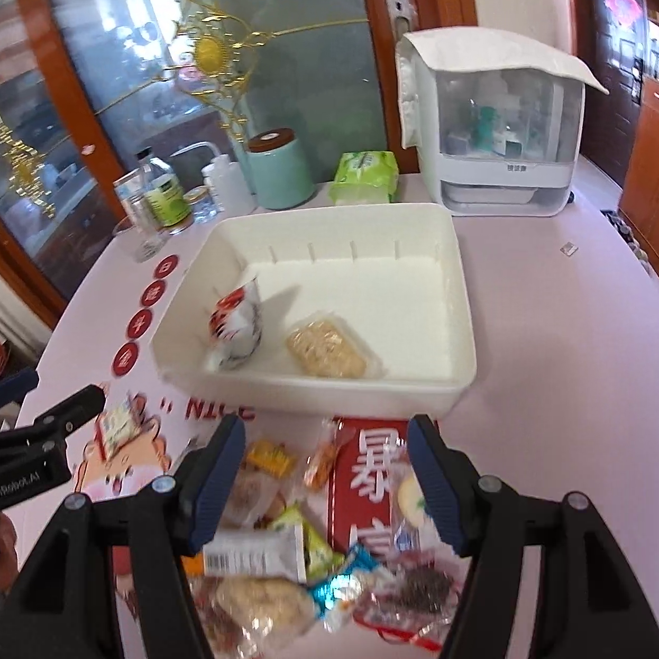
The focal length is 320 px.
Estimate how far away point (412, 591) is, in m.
0.190
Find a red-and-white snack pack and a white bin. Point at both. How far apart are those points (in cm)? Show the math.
Red-and-white snack pack: at (236, 325), depth ≈ 33.4 cm
White bin: at (309, 395), depth ≈ 27.0 cm
Gap in the image plane ≈ 10.2 cm
Depth gap = 33.4 - 27.0 = 6.4 cm
Total distance = sqrt(gap in the image plane^2 + depth gap^2) = sqrt(10.2^2 + 6.4^2) = 12.0 cm
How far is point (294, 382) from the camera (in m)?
0.252
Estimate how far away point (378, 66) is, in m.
0.425
